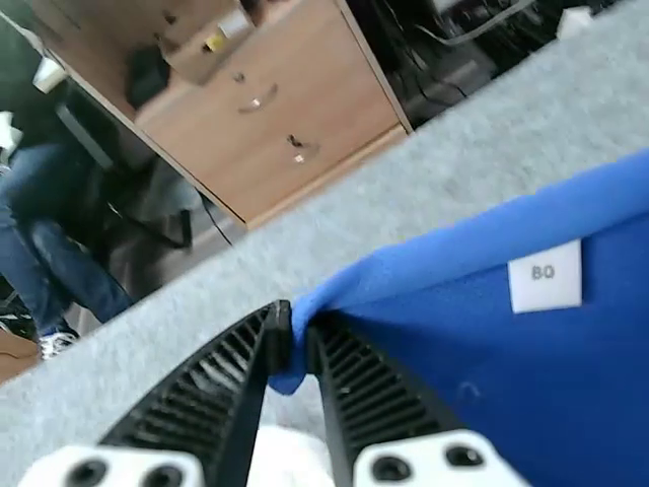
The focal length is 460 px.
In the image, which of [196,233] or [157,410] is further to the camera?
[196,233]

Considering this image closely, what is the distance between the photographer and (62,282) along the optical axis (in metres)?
1.474

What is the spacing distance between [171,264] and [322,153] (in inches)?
35.28

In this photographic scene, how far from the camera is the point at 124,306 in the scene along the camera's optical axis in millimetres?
1581

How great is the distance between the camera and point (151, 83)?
1159mm

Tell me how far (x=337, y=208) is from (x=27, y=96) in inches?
56.93

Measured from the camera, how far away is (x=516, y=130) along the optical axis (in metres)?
0.329

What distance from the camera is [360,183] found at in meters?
0.389

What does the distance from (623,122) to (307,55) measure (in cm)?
89.4

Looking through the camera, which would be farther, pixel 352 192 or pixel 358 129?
pixel 358 129

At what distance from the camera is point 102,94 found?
3.724 ft

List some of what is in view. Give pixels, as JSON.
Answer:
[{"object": "white tag", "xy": [544, 274]}]

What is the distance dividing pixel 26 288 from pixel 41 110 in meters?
0.566

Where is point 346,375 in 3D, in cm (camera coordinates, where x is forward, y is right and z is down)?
(9.8, 0.7, 2.9)

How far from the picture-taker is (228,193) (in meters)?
1.292

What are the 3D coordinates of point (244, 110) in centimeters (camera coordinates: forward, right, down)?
(113.6, -16.5, -31.4)

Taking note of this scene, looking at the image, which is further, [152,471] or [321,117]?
[321,117]

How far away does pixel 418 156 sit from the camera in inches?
14.40
